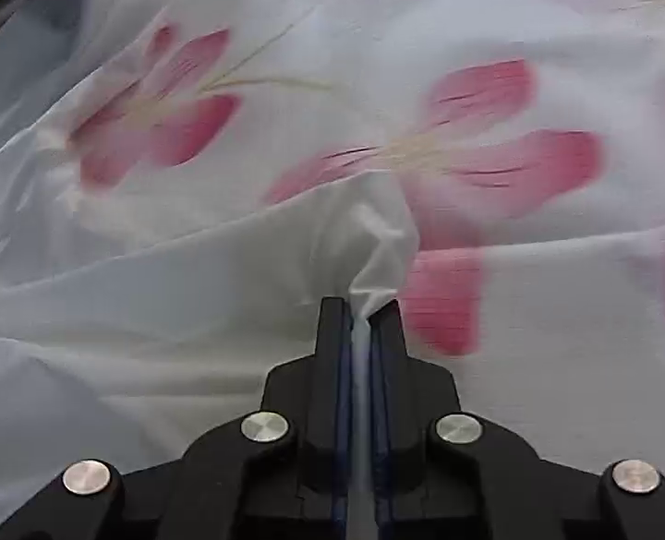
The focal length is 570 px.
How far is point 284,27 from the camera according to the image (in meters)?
0.221

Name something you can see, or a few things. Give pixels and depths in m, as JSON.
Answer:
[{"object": "flowered bedsheet", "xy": [546, 6], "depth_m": 0.183}]

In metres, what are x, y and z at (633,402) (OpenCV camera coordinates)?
(0.068, 0.033, 0.116)

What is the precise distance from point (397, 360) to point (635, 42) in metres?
0.145

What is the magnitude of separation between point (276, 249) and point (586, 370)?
0.262ft

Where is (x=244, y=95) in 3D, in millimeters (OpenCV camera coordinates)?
(-34, -65, 206)

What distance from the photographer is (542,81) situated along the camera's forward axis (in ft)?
0.549

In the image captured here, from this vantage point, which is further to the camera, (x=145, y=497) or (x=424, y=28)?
(x=424, y=28)

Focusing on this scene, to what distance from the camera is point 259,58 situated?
0.214 metres

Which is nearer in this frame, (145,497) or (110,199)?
(145,497)

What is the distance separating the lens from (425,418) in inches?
3.37

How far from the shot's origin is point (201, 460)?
7.6cm

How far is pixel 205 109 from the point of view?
0.209m

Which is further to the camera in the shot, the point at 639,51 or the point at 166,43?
the point at 166,43

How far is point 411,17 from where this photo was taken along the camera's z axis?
0.201 m

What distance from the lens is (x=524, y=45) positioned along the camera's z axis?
6.97 inches

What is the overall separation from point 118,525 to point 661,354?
117 mm

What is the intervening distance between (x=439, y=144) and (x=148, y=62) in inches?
5.85
